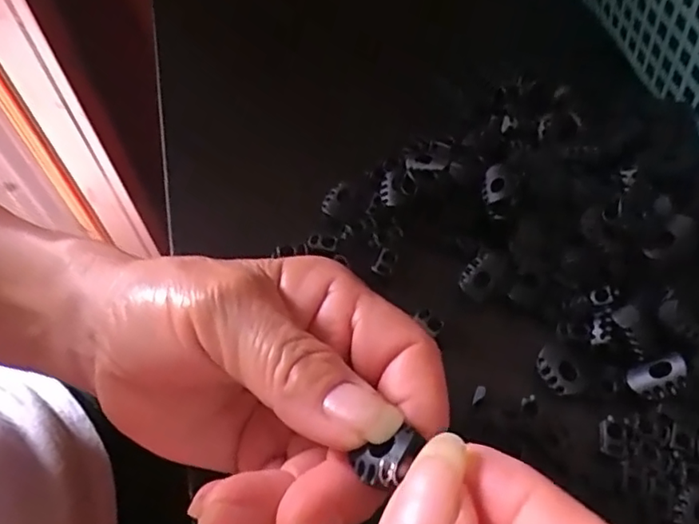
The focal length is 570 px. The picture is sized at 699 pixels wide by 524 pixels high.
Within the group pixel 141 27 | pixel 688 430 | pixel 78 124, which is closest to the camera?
pixel 688 430

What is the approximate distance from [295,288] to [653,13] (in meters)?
0.224

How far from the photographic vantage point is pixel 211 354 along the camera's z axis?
0.161m

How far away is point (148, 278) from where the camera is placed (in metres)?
0.182

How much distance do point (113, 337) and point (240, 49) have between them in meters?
0.340

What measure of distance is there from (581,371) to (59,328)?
0.190 metres

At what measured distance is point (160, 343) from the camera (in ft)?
0.551

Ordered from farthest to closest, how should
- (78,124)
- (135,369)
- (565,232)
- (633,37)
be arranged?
(78,124)
(633,37)
(565,232)
(135,369)

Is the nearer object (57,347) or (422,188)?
(57,347)

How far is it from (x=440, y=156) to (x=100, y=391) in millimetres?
169

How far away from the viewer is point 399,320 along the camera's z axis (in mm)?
173

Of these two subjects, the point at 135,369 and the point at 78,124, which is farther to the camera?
the point at 78,124

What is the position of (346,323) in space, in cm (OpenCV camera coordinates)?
(-0.1, 1.9, 17.4)

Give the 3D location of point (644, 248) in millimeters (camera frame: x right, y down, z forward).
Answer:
(115, -5, 219)

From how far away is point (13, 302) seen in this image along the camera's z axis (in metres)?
0.218

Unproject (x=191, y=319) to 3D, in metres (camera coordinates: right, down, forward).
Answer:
(-0.044, 0.016, 0.162)

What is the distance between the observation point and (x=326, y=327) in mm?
174

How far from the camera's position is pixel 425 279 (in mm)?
242

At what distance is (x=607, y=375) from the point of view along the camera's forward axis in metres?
0.217

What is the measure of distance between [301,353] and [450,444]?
0.170ft

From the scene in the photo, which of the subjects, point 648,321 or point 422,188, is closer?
point 648,321

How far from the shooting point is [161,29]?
514 millimetres
